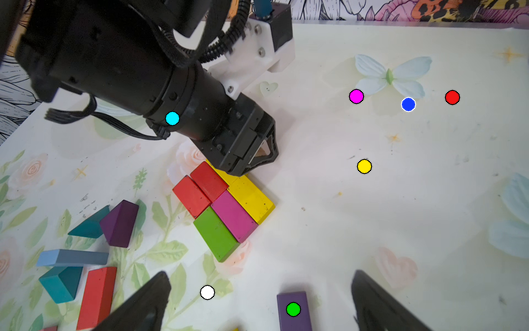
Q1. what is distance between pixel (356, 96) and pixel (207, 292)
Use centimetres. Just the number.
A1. 32.1

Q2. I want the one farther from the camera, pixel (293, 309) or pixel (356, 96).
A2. pixel (356, 96)

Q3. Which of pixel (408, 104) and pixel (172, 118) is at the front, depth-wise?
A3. pixel (172, 118)

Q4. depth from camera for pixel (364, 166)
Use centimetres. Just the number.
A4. 23.6

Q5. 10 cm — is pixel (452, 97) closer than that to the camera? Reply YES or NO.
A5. NO

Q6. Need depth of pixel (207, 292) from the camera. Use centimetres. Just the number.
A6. 21.6

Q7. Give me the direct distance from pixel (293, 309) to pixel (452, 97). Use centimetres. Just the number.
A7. 31.8

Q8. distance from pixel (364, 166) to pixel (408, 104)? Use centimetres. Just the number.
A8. 11.1

